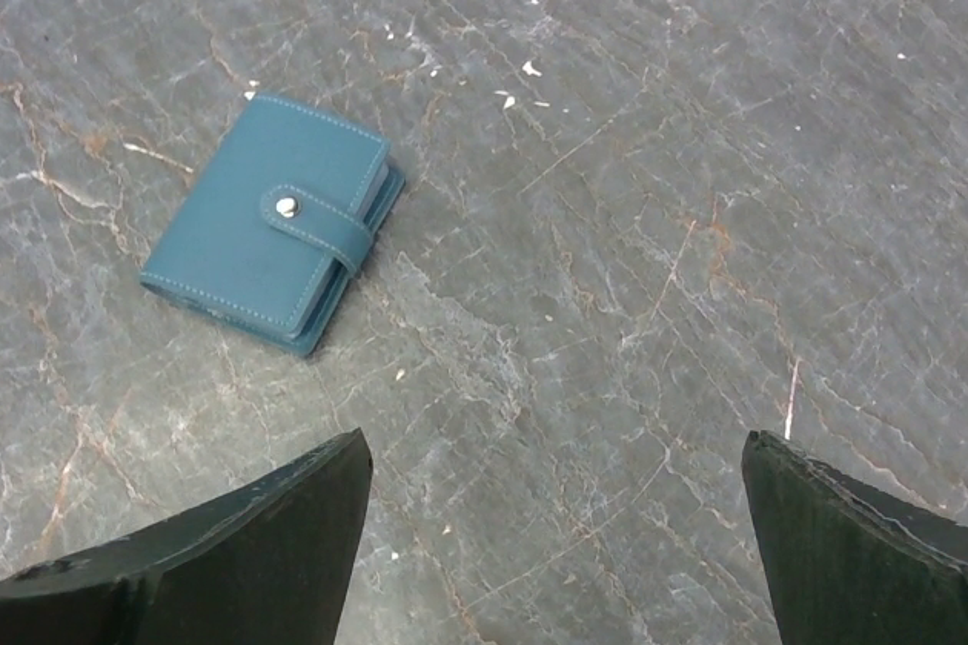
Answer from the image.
Input: In the approach direction, what's the distance between the fingertips and the card holder near [269, 237]?
a. 454 millimeters
b. 255 millimeters
c. 143 millimeters
d. 80 millimeters
Output: c
Input: Does the card holder near [269, 237] lie left or right of the jaws?
a. left
b. right
Output: a
